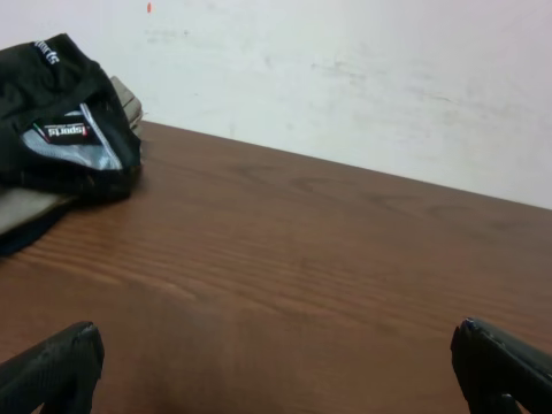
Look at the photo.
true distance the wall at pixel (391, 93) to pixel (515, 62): 0.18 meters
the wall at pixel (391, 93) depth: 0.56 meters
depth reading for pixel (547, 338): 0.37 meters
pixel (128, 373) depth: 0.25 meters
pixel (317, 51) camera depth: 0.53 meters
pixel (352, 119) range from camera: 0.58 meters
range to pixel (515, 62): 0.53 meters
